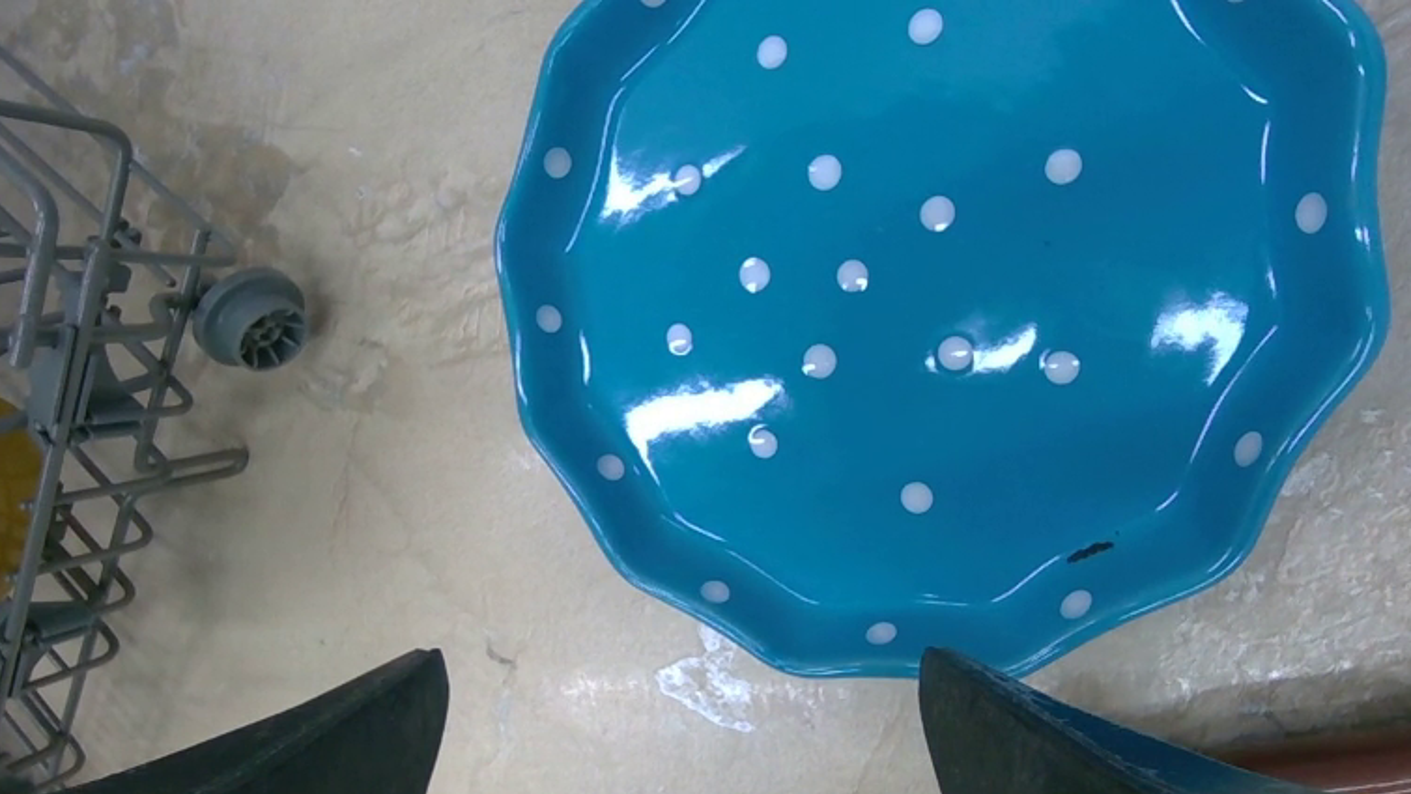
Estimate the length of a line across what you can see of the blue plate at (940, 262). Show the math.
Physical span ≈ 19.2 cm
Opposite edges: (511, 338), (1382, 338)
Span in pixels = 1382 - 511 = 871 px
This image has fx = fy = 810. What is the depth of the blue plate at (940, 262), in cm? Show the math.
Depth = focal length × physical span / span in pixels = 810 × 19.2 / 871 = 17.9 cm
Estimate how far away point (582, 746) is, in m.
0.270
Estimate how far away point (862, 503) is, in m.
0.208
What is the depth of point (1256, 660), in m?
0.185
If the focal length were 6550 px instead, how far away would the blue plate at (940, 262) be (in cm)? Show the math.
Depth = focal length × physical span / span in pixels = 6550 × 19.2 / 871 = 144.4 cm
